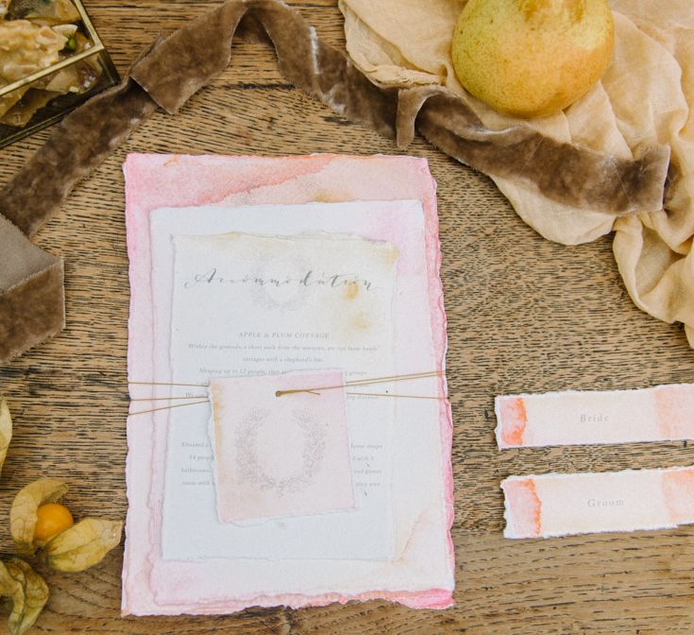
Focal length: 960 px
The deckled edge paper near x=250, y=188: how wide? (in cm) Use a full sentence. The physical width of the deckled edge paper near x=250, y=188 comes out to 14.5 cm.
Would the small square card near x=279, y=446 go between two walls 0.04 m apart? No.
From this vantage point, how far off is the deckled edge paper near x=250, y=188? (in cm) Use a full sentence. The deckled edge paper near x=250, y=188 lies at roughly 44.8 cm from the camera.
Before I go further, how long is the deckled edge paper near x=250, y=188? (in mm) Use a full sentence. The estimated length of the deckled edge paper near x=250, y=188 is 213 mm.
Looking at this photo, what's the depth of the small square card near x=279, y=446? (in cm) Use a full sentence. The small square card near x=279, y=446 lies at roughly 43.5 cm from the camera.
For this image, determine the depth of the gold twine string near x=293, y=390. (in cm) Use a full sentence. The range from the camera to the gold twine string near x=293, y=390 is 43.7 cm.
